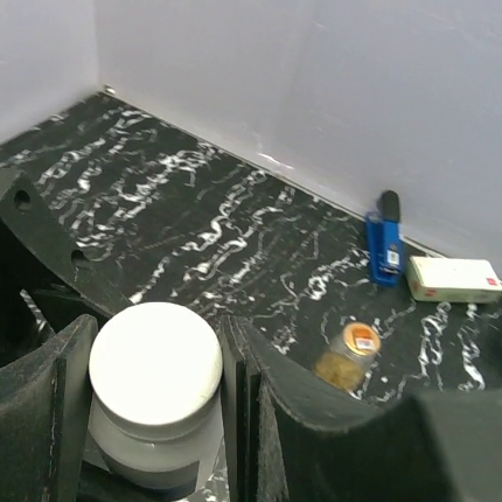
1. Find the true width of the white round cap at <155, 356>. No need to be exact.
About 4 cm across.
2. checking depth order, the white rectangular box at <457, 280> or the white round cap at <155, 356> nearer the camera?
The white round cap is closest.
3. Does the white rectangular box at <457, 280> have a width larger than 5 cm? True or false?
true
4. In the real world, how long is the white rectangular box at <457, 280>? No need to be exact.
Maybe 12 cm.
